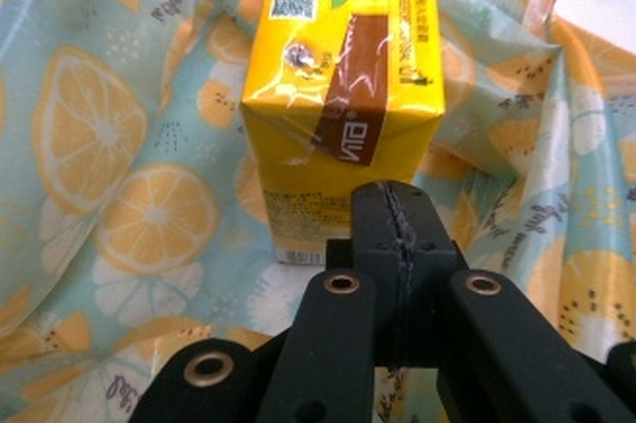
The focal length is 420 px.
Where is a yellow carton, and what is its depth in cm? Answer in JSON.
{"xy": [342, 109], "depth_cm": 9.7}
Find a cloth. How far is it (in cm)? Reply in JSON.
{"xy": [107, 262], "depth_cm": 16.8}
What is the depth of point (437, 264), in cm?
7.9
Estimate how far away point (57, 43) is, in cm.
10.7
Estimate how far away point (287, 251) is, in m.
0.17
